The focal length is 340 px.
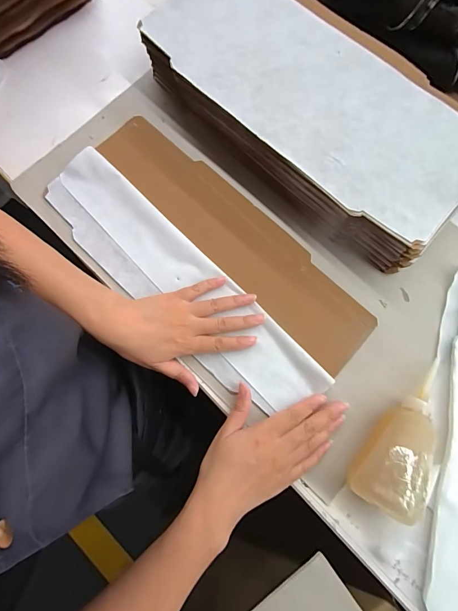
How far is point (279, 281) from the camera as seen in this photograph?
43.1 cm

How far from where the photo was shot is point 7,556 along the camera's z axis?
19.5cm

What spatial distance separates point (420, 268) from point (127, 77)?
479 millimetres

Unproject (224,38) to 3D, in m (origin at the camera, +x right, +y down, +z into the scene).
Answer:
(-0.005, -0.330, 0.396)

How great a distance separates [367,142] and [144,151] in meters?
0.285

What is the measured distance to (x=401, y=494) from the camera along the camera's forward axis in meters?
0.329

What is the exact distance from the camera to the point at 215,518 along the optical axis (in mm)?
332

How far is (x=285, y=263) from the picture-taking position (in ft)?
1.417

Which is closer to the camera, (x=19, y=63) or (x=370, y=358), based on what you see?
(x=370, y=358)

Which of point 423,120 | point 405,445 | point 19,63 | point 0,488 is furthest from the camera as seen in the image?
point 19,63

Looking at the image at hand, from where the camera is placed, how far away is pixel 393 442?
1.155 feet

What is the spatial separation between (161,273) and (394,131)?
321 mm

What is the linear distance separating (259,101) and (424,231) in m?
0.240

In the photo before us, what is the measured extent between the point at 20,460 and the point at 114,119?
1.410ft

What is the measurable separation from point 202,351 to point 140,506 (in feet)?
1.022

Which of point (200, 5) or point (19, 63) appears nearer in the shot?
point (200, 5)

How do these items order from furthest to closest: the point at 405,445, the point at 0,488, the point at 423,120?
the point at 423,120
the point at 405,445
the point at 0,488

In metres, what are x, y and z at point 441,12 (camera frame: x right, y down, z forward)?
(0.261, -0.360, 0.401)

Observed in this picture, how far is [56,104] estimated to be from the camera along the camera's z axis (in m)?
0.456

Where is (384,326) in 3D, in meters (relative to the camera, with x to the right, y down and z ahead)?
(0.189, 0.024, 0.415)

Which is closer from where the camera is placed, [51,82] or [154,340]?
[154,340]

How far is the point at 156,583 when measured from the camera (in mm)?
315

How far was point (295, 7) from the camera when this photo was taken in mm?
406
